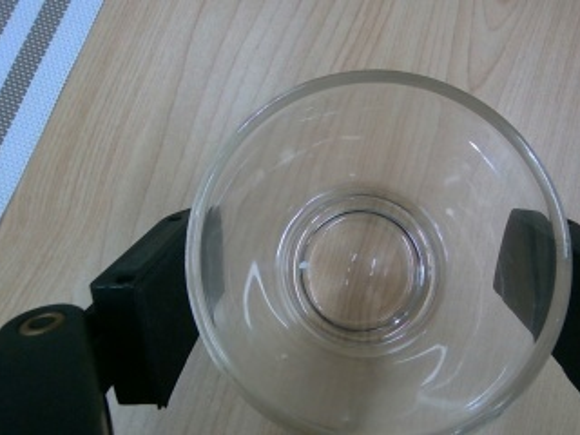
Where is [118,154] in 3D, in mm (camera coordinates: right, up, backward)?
(-72, 27, -175)

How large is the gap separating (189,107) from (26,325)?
0.126m

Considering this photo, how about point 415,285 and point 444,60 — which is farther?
point 444,60

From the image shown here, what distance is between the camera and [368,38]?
6.80 inches

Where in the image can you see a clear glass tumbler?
(376,245)

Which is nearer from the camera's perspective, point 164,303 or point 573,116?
point 164,303

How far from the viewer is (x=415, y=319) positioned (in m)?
0.138

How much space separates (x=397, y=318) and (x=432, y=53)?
4.54 inches

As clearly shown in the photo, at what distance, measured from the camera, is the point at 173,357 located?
0.078 m

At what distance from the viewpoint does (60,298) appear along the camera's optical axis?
167 millimetres

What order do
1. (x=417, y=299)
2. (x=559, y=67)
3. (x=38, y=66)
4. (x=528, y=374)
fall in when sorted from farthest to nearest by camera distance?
(x=38, y=66), (x=559, y=67), (x=417, y=299), (x=528, y=374)

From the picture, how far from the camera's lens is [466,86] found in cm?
16.5

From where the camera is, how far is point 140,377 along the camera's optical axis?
0.072 metres

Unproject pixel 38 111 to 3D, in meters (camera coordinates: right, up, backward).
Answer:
(-0.108, 0.046, -0.181)

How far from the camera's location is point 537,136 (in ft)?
0.521

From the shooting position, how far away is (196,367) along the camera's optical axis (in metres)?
0.159

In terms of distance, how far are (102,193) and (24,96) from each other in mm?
57

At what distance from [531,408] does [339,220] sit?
0.104m
